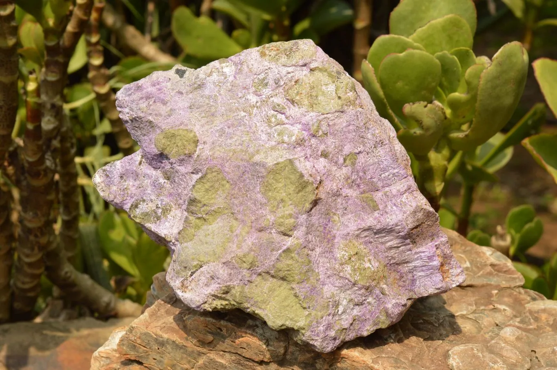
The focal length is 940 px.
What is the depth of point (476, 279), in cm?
58.8
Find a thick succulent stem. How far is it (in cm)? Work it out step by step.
Location: (33, 208)
Endpoints: (26, 319), (34, 75)
Apparent span = sqrt((34 - 26)^2 + (319 - 75)^2) = 244 px
True span ≈ 16.9 cm
Distance = focal length * true span / apparent span = 940 * 16.9 / 244 = 65.1 cm
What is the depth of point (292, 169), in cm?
50.2
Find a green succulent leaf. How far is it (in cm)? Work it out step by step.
Location: (495, 96)
Endpoints: (467, 148), (522, 46)
Apparent span = sqrt((522 - 467)^2 + (148 - 46)^2) = 116 px
True span ≈ 7.0 cm
Distance = focal length * true span / apparent span = 940 * 7.0 / 116 = 56.7 cm
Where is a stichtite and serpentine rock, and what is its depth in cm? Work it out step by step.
Location: (280, 193)
Endpoints: (124, 87), (439, 293)
Apparent span = sqrt((439 - 124)^2 + (293 - 87)^2) = 376 px
True span ≈ 20.5 cm
Distance = focal length * true span / apparent span = 940 * 20.5 / 376 = 51.2 cm
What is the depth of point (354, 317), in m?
0.505
